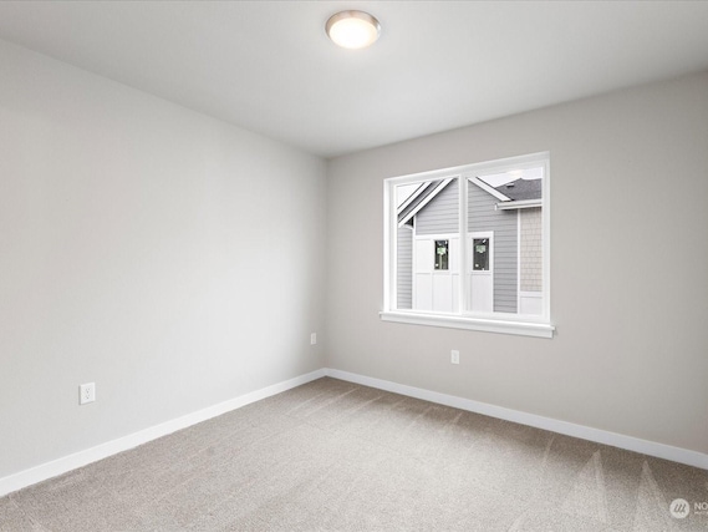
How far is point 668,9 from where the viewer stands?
1776mm

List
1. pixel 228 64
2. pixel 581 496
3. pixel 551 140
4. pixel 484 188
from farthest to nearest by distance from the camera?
pixel 484 188, pixel 551 140, pixel 228 64, pixel 581 496

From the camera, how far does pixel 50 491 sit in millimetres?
2185

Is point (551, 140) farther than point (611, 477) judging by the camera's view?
Yes

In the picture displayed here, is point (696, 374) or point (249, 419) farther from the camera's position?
point (249, 419)

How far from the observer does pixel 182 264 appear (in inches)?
120

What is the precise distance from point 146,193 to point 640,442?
3.83 m

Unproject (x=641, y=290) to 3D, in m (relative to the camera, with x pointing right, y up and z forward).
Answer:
(1.93, -0.17, 2.50)

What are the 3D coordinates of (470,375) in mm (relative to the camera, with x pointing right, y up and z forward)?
(1021, -952, 3292)

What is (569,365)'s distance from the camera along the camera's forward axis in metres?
2.78

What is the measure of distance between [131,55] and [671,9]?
114 inches

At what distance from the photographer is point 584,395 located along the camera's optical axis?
2.72 meters

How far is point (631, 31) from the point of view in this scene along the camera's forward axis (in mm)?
1952

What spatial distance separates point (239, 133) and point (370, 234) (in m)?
1.57

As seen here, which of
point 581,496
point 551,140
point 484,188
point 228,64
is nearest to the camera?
point 581,496

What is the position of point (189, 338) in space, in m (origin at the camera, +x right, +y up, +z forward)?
(-1.30, -0.57, 3.10)

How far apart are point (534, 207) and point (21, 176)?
354cm

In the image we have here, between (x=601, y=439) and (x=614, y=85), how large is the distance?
2.44m

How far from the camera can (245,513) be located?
6.41 feet

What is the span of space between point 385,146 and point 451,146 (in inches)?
29.2

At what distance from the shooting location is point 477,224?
3454 millimetres

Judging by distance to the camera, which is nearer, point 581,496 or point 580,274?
point 581,496

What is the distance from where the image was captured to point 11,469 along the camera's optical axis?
220 centimetres
